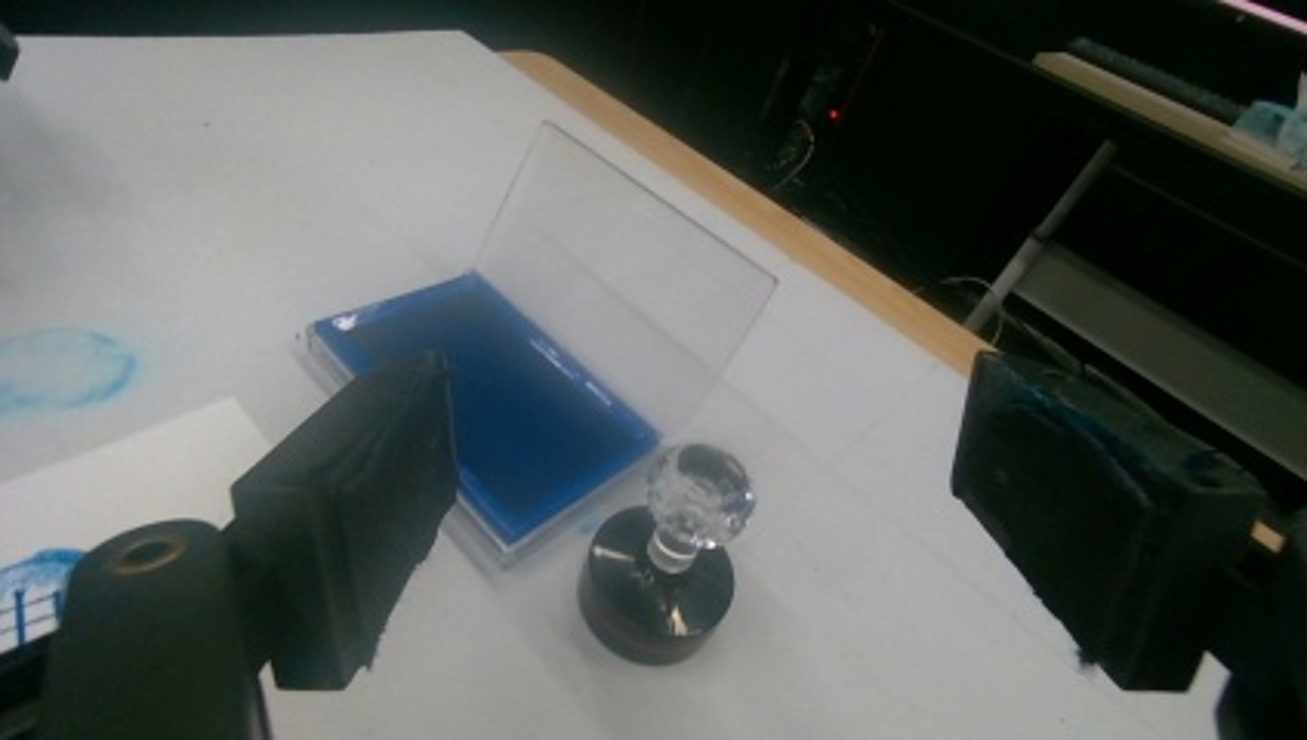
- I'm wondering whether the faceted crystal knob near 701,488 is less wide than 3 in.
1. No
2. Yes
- 2. Yes
